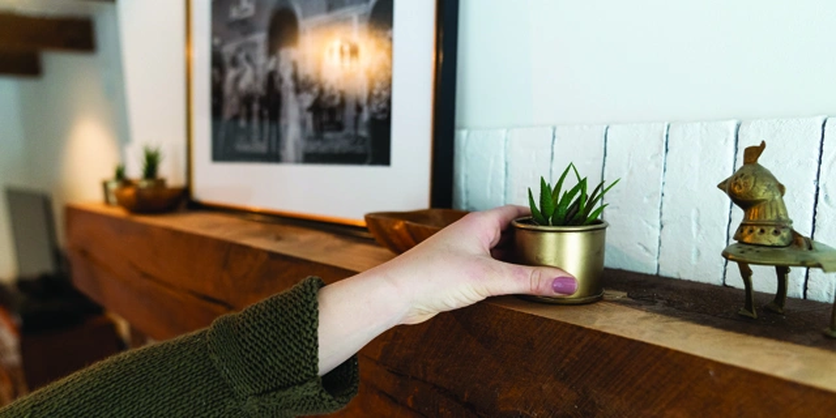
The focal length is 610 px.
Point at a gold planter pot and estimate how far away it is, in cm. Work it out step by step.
Pixel: (564, 255)
Edge pixels: (512, 224), (601, 274)
Apparent span = √((601 - 512)² + (274 - 224)²) = 102 px
True span ≈ 7.8 cm
Distance = focal length × true span / apparent span = 610 × 7.8 / 102 = 46.6 cm
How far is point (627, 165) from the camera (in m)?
0.57
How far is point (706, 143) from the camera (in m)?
0.52
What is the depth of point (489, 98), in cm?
68.1
